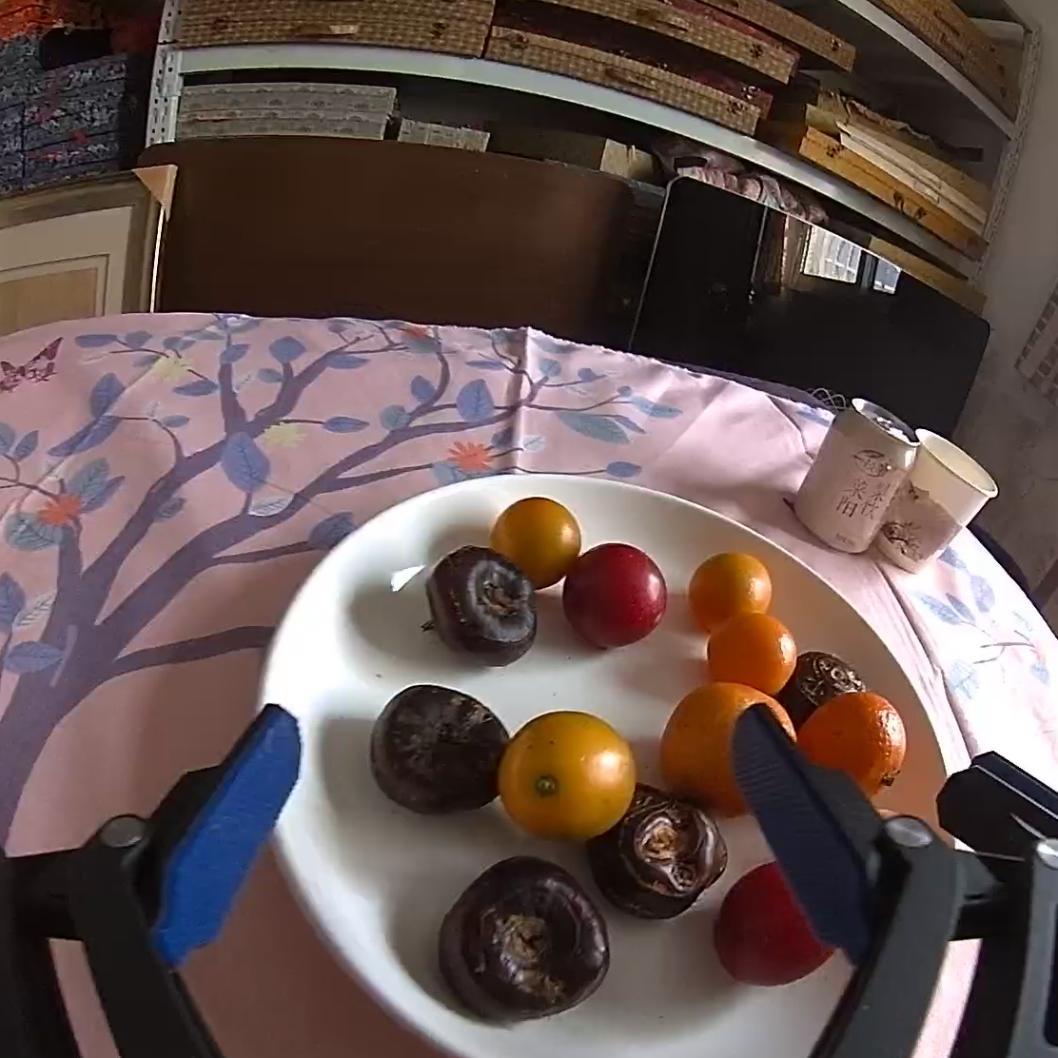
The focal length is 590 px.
Input: I'd like to know the width of the red fruit near column 615, row 588. No need to be exact.
Output: roughly 40 millimetres
Input: I want to know how far the red fruit near column 615, row 588 is from the camera. No need to be exact.
Output: roughly 216 millimetres
Input: What's the range from the camera to the white plate? No need to be exact.
Output: roughly 116 millimetres
Input: Give the 3D distance separating the red fruit near column 615, row 588 and the dark brown fruit near column 524, row 936. No need to be exact.
Output: roughly 130 millimetres
Input: Estimate the camera's range to the dark brown fruit near column 524, row 936. No need to be exact.
Output: roughly 121 millimetres
